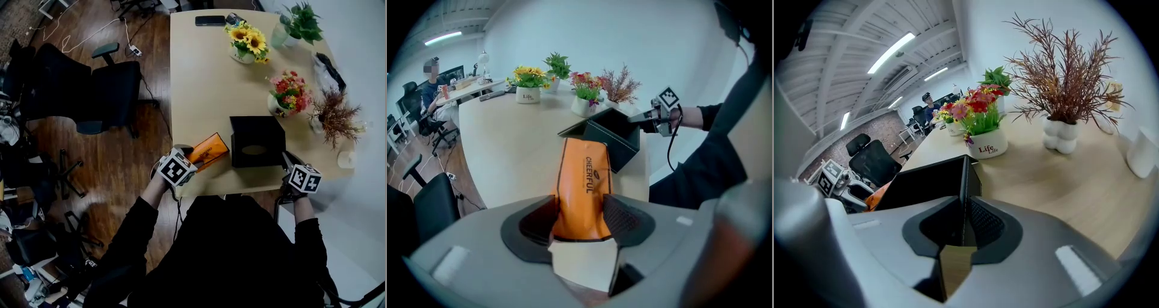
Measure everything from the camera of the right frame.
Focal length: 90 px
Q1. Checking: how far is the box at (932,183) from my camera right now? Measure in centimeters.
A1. Approx. 18.1 centimeters.

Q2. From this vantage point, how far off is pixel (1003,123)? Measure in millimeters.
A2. Approx. 415 millimeters.

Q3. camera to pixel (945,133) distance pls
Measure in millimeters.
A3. Approx. 620 millimeters.

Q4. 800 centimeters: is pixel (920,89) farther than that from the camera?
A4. No.

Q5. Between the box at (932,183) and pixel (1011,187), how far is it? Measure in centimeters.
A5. Approx. 16.7 centimeters.

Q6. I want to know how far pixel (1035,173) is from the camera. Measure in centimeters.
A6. Approx. 16.7 centimeters.

